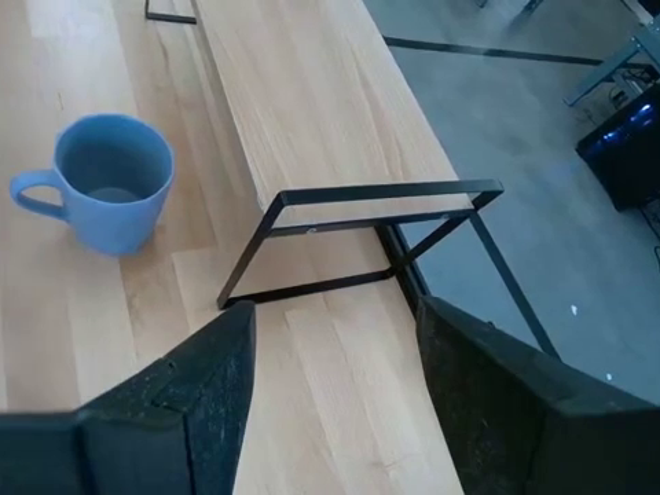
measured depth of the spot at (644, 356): 214.1 centimetres.
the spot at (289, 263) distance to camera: 46.6 centimetres.
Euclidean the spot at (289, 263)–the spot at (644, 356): 227.7 centimetres.
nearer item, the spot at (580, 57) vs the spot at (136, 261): The spot at (136, 261).
